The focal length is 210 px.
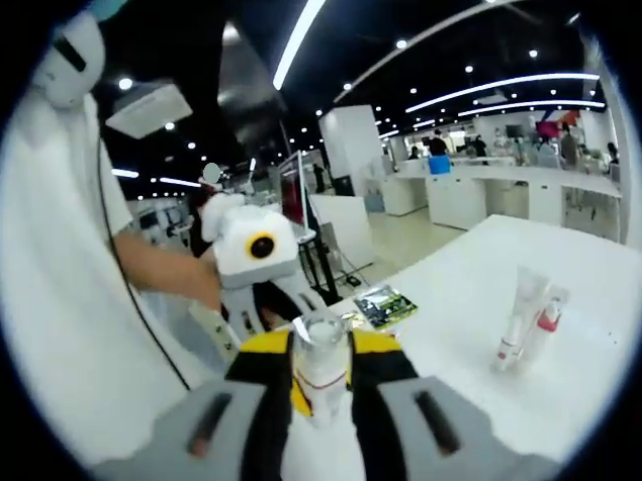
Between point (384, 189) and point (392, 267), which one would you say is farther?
point (384, 189)

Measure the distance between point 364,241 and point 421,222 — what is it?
1427 mm

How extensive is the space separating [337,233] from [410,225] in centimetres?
157.2

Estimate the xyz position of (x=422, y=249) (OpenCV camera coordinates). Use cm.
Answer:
(116.8, 10.2, 225.6)

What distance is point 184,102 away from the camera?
69.36 inches

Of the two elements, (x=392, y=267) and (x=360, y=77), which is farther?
(x=360, y=77)

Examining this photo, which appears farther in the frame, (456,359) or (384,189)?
(384,189)

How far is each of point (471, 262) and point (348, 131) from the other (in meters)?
4.374

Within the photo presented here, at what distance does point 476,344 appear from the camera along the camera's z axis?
28.9cm

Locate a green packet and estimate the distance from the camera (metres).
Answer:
[382,303], 0.517 metres

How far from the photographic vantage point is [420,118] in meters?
4.814

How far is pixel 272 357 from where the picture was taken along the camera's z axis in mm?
81

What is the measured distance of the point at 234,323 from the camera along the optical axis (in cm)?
15.6

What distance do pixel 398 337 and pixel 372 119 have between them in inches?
197.46

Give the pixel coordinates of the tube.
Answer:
(516, 318)

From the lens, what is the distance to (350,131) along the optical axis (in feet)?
13.724

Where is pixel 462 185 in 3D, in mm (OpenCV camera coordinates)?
(1736, -670, 2117)

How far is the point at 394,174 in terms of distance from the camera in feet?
11.758

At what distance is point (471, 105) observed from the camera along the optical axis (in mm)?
3969
